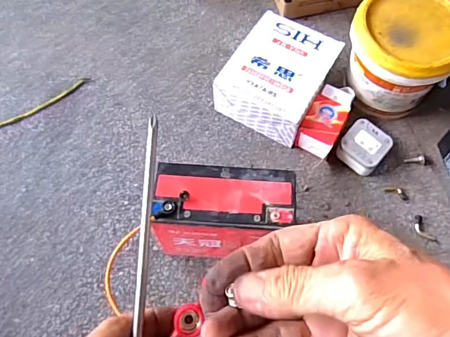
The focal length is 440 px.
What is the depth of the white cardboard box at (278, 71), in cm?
78.5
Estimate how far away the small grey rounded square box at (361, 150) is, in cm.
74.6
